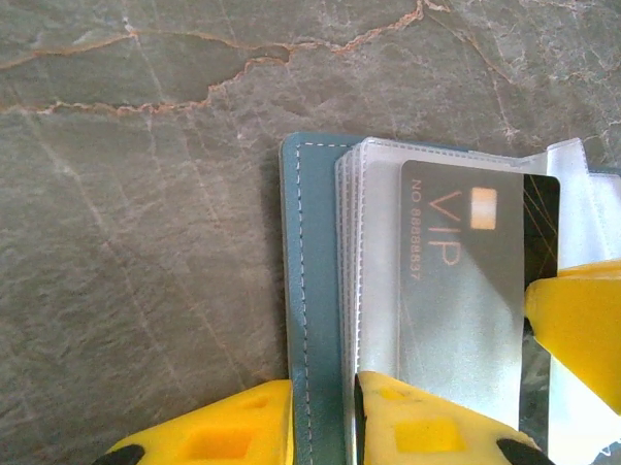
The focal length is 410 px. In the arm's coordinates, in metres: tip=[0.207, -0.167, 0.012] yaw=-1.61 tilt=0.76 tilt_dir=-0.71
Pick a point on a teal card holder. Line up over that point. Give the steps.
Teal card holder: at (307, 307)
Where the gripper would land: (330, 396)
Error right in the image ≈ -0.006 m
Error up in the image ≈ 0.020 m
Image right, in the arm's axes = (cos(yaw), sin(yaw)) = (cos(-1.61), sin(-1.61)) = (-0.039, -0.999)
Image up, in the arm's axes = (-sin(yaw), cos(yaw)) = (0.999, -0.039)
Move = error right × image right + error up × image up = -0.006 × (-0.039, -0.999) + 0.020 × (0.999, -0.039) = (0.020, 0.005) m
New position = tip + move = (0.207, -0.167) + (0.020, 0.005) = (0.227, -0.162) m
Length of the move = √(0.020² + 0.005²) = 0.021 m
Already lined up (within 0.02 m)? 0.021 ≥ 0.02, so no
